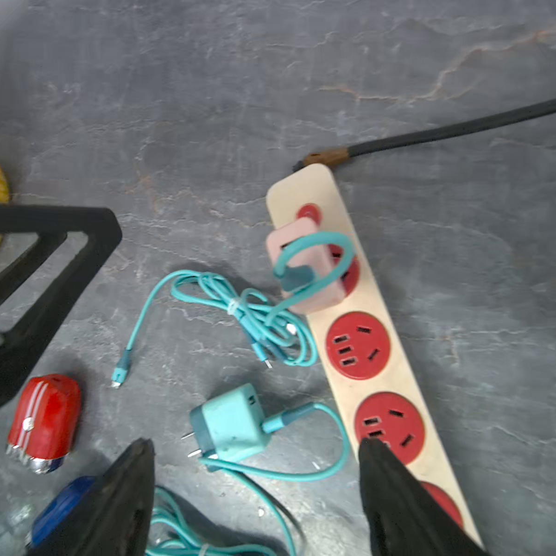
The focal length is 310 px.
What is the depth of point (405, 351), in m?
0.201
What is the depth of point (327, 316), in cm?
19.1
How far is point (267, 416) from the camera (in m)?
0.227
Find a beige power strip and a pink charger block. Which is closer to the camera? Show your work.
Beige power strip: at (310, 186), depth ≈ 20.4 cm
Pink charger block: at (316, 257), depth ≈ 14.7 cm
Compare the depths: 14.7 < 20.4
Closer to the camera: pink charger block
